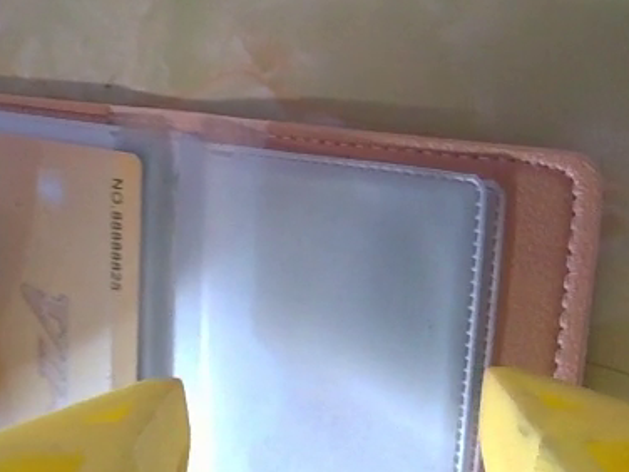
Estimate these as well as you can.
Q: How far is the gold card at column 57, row 282 displaced sideways from the gripper fingers? Use a full sentence.
A: With respect to the gripper tips, the lateral displacement of the gold card at column 57, row 282 is 2.5 in left.
Q: Report the distance the gold card at column 57, row 282 lies ahead of the fingertips along the gripper's heading. Use a full sentence.
A: Ignoring sideways offset, the gold card at column 57, row 282 is ahead of the fingertips along the tool axis by 2.2 in.
